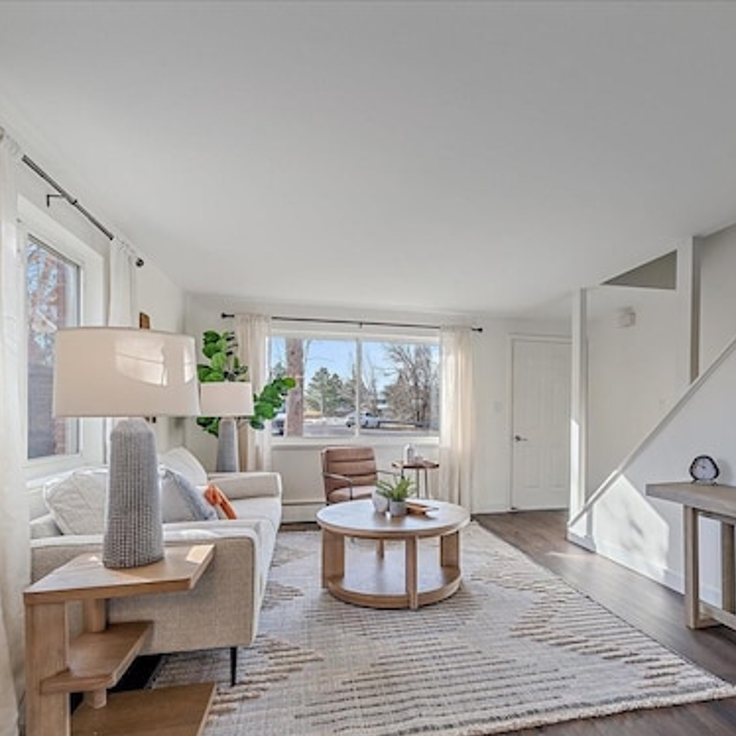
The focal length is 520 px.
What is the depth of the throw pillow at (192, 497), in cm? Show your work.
Endpoints: (161, 516), (218, 516)
Physical span ≈ 27.9 cm
Span in the image = 218 - 161 = 57 px
Distance = focal length · physical span / span in the image = 520 · 27.9 / 57 = 254.5 cm
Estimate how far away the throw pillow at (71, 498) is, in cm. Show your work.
Endpoints: (79, 469), (79, 536)
Physical span ≈ 27.6 cm
Span in the image = 536 - 469 = 67 px
Distance = focal length · physical span / span in the image = 520 · 27.6 / 67 = 214.2 cm
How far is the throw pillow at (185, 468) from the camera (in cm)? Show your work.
Endpoints: (160, 453), (208, 483)
Physical span ≈ 38.4 cm
Span in the image = √((208 - 160)² + (483 - 453)²) = 57 px
Distance = focal length · physical span / span in the image = 520 · 38.4 / 57 = 350.3 cm
